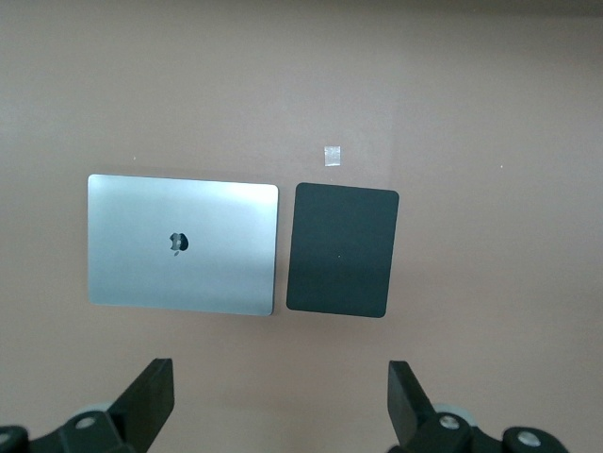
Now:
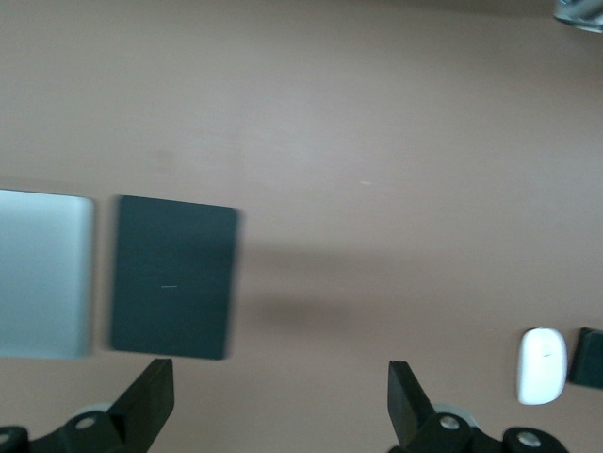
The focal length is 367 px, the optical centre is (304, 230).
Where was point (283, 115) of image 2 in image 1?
[432, 113]
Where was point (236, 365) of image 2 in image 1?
[389, 323]
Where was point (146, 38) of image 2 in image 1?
[322, 55]
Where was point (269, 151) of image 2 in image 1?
[420, 143]
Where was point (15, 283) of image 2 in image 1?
[218, 254]
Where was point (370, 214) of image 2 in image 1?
[505, 194]
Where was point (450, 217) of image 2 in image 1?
[575, 195]
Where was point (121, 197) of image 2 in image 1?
[299, 184]
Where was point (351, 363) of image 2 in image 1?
[487, 322]
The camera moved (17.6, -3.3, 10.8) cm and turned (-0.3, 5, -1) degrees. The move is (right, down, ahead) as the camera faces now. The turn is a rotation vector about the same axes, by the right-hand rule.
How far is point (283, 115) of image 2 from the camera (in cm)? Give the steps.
In image 1: (432, 113)
Lens distortion: small
With the camera's turn undone = (432, 113) rotated by (0.3, -5, 1) degrees = (399, 116)
Disparity in x = 399 - 283 = 116 px
Pixels from centre = 399 - 304 = 95 px
Depth = (focal length * move right - pixels from centre * move ahead) / disparity = (367 * 17.6 - 95 * 10.8) / 116 = (6459.2 - 1026) / 116 = 5433.2 / 116 = 46.8 cm
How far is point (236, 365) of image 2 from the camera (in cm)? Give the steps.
In image 1: (389, 323)
Lens distortion: small
With the camera's turn undone = (389, 323) rotated by (0.3, -5, 1) degrees = (354, 321)
Disparity in x = 354 - 236 = 118 px
Pixels from centre = 354 - 304 = 50 px
Depth = (focal length * move right - pixels from centre * move ahead) / disparity = (367 * 17.6 - 50 * 10.8) / 118 = (6459.2 - 540) / 118 = 5919.2 / 118 = 50.2 cm
